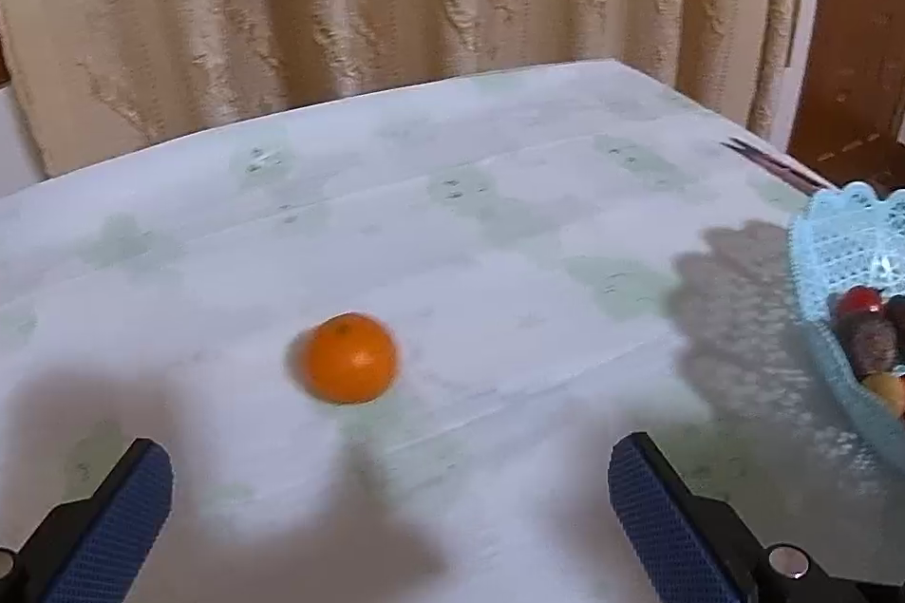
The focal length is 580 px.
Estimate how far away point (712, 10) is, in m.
0.755
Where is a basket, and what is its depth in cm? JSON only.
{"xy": [862, 224], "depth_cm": 25.2}
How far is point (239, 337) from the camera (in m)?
0.281
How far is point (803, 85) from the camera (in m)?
1.193
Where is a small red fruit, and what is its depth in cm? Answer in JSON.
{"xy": [862, 297], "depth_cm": 22.5}
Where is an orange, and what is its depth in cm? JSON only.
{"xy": [350, 353], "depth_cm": 23.2}
